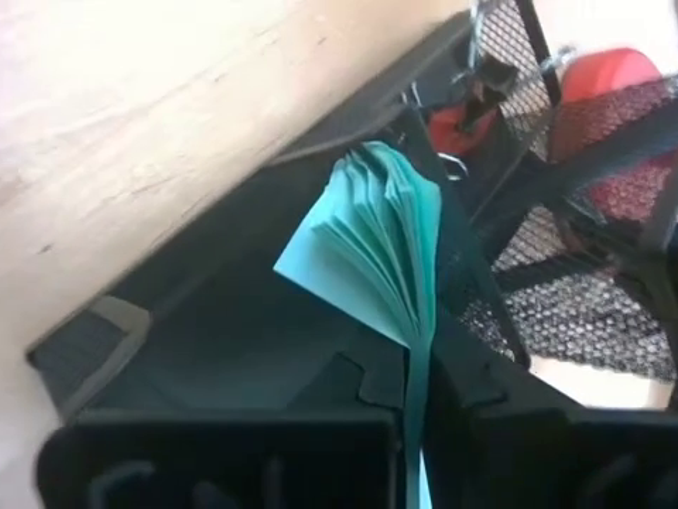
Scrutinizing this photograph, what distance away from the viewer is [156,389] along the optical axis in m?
0.130

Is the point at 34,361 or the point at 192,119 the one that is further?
the point at 192,119

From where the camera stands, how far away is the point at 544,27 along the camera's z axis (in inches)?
10.30

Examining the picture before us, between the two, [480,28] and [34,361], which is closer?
[34,361]

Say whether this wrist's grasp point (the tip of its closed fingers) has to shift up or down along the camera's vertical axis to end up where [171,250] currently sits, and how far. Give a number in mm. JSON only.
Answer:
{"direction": "up", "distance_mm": 19}

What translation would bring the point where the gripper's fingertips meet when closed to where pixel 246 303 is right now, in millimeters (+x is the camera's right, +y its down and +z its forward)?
(-43, -3, 36)

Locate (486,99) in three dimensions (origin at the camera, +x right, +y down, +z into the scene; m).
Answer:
(0.051, -0.053, 0.156)

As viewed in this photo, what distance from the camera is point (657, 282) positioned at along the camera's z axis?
0.352ft

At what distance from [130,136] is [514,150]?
0.140 metres

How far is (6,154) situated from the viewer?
11.0cm

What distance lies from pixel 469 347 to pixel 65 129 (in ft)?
0.361

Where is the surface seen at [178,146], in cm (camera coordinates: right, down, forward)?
(-4.7, -3.1, 13.5)

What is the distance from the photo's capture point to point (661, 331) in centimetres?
11.8

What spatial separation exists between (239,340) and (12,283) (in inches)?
2.42

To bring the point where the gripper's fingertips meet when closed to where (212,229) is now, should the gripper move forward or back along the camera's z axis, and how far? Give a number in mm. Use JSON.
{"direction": "forward", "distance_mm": 30}

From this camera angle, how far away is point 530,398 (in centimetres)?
6.0

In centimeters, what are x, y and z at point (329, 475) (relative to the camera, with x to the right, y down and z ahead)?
(-0.1, 1.7, 3.6)

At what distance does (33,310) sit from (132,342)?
0.049 meters

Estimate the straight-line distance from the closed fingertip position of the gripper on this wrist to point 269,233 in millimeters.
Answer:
59

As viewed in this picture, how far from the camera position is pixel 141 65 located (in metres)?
0.128

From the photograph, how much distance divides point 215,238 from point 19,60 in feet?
0.209

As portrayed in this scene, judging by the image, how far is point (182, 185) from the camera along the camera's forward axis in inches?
5.32

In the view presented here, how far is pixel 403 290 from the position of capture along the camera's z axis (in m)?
0.092

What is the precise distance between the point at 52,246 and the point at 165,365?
0.043 metres

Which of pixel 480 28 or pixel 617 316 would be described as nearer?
pixel 617 316

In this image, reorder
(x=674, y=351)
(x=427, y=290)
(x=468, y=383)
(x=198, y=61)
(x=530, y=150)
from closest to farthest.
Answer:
(x=468, y=383)
(x=427, y=290)
(x=674, y=351)
(x=198, y=61)
(x=530, y=150)

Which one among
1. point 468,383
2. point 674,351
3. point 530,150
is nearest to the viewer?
point 468,383
